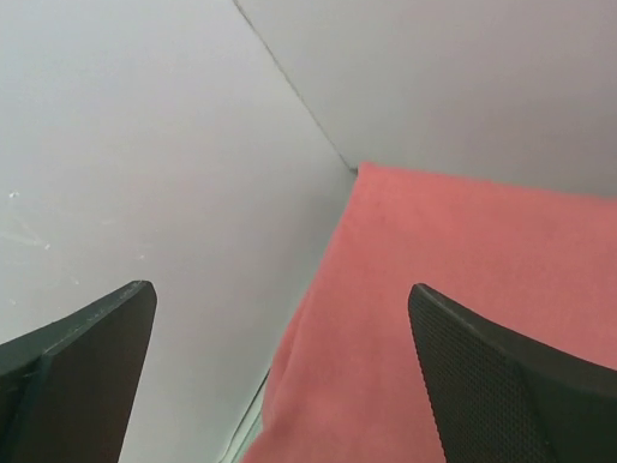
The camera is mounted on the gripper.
Q1. Find the distance between the surface at column 396, row 194 and the camera. Give it in cm. Leave out the unit.
A1. 29.6

Q2. Find the distance between the pink shirt located at column 388, row 358 and the camera. Give it in cm. Leave out the unit.
A2. 25.5

Q3. Find the distance between the surface at column 126, row 23 and the camera. Give it in cm. Leave out the unit.
A3. 24.6

Q4. Find the distance between the surface at column 425, row 449 and the camera. Give it in cm. Leave out the unit.
A4. 22.4

Q5. Find the distance between the surface at column 130, row 112 and the camera. Give it in cm. Leave out the unit.
A5. 25.9

